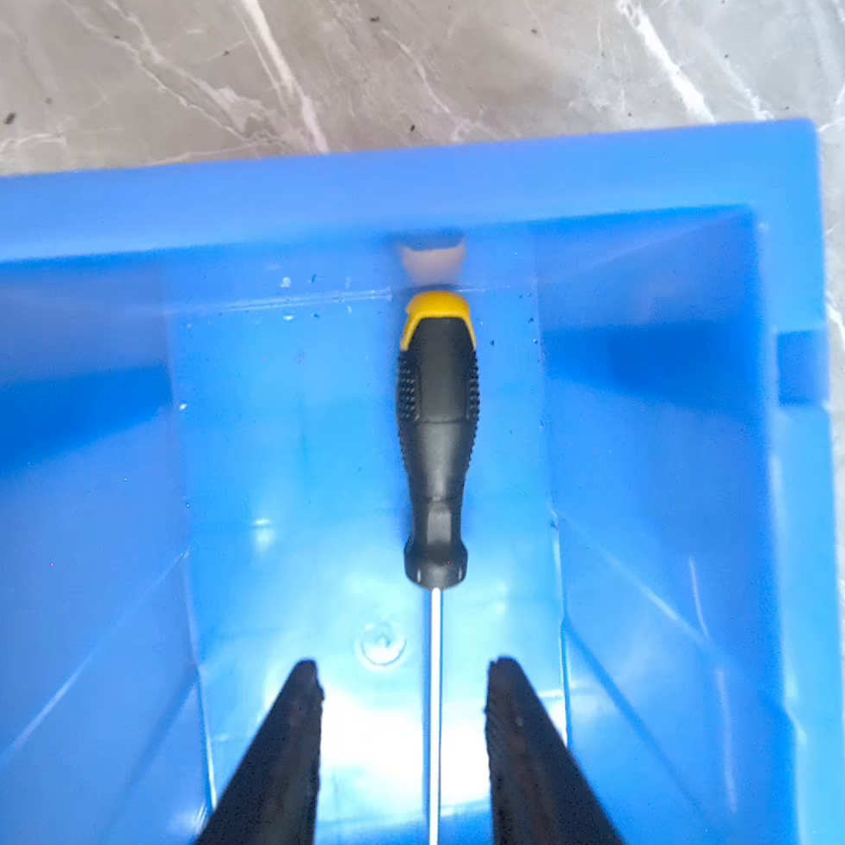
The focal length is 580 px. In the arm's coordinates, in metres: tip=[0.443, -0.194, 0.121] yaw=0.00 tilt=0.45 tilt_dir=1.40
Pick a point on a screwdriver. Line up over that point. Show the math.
Screwdriver: pixel (436, 399)
Spot straight below the gripper: (383, 517)
Gap right in the image ≈ 0.015 m
Gap up in the image ≈ 0.040 m
Image right, in the arm's axes = (cos(yaw), sin(yaw)) = (cos(0.00), sin(0.00)) = (1.000, 0.000)
Image up, in the arm's axes = (-sin(yaw), cos(yaw)) = (0.000, 1.000)
Move = gap right × image right + gap up × image up = 0.015 × (1.000, 0.000) + 0.040 × (0.000, 1.000) = (0.015, 0.040) m
Goal = tip + move = (0.443, -0.194) + (0.015, 0.040) = (0.458, -0.154) m
Length of the move = √(0.015² + 0.040²) = 0.043 m
Lined up before moving (within 0.02 m)? 0.043 ≥ 0.02, so no
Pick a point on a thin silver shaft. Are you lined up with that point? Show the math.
Thin silver shaft: pixel (436, 596)
Spot straight below the gripper: (383, 517)
Gap right in the image ≈ 0.018 m
Gap up in the image ≈ -0.023 m
Image right, in the arm's axes = (cos(yaw), sin(yaw)) = (cos(0.00), sin(0.00)) = (1.000, 0.000)
Image up, in the arm's axes = (-sin(yaw), cos(yaw)) = (0.000, 1.000)
Move = gap right × image right + gap up × image up = 0.018 × (1.000, 0.000) + (-0.023) × (0.000, 1.000) = (0.018, -0.023) m
Goal = tip + move = (0.443, -0.194) + (0.018, -0.023) = (0.461, -0.217) m
Length of the move = √(0.018² + (-0.023)²) = 0.029 m
Lined up (within 0.02 m)? 0.029 ≥ 0.02, so no
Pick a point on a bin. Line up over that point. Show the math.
Bin: pixel (120, 532)
Spot straight below the gripper: (383, 517)
Gap right in the image ≈ -0.069 m
Gap up in the image ≈ 0.009 m (measured parallel to the ground, though from here the point appears below the landing spot)
Image right, in the arm's axes = (cos(yaw), sin(yaw)) = (cos(0.00), sin(0.00)) = (1.000, 0.000)
Image up, in the arm's axes = (-sin(yaw), cos(yaw)) = (0.000, 1.000)
Move = gap right × image right + gap up × image up = -0.069 × (1.000, 0.000) + 0.009 × (0.000, 1.000) = (-0.069, 0.009) m
Goal = tip + move = (0.443, -0.194) + (-0.069, 0.009) = (0.374, -0.185) m
Length of the move = √((-0.069)² + 0.009²) = 0.070 m
Lined up before moving (within 0.02 m)? 0.070 ≥ 0.02, so no
